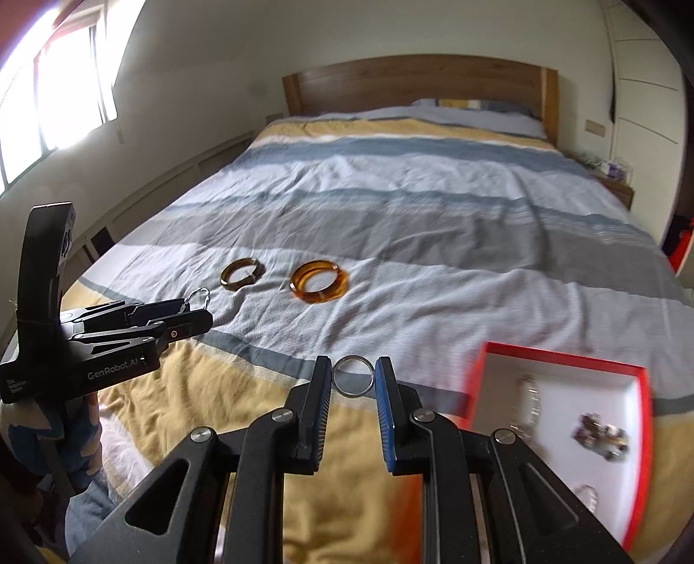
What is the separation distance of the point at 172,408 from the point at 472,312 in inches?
14.32

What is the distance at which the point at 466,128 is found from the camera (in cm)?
104.1

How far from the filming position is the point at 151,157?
112.9 cm

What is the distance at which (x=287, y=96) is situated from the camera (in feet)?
4.947

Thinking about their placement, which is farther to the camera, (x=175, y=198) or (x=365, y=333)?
(x=175, y=198)

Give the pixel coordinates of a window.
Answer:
(52, 100)

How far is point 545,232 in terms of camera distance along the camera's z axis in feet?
1.225

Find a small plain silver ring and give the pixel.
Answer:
(352,359)

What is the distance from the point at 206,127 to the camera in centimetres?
143.9

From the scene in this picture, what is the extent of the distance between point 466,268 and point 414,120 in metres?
1.156

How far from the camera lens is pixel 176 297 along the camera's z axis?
1.277 feet

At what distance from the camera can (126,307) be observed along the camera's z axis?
0.163m

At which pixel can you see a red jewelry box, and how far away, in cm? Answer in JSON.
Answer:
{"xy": [564, 360], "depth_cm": 19.0}

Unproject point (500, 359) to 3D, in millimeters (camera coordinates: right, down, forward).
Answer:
(140, 61, 223)

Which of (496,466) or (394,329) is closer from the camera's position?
(496,466)

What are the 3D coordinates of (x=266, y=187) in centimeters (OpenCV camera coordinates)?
(-25.9, -32.5, 72.8)

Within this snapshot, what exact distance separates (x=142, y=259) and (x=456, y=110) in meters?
1.536

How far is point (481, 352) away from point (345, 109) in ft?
6.006

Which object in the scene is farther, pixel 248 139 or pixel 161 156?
pixel 248 139

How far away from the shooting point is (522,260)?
32.4 cm
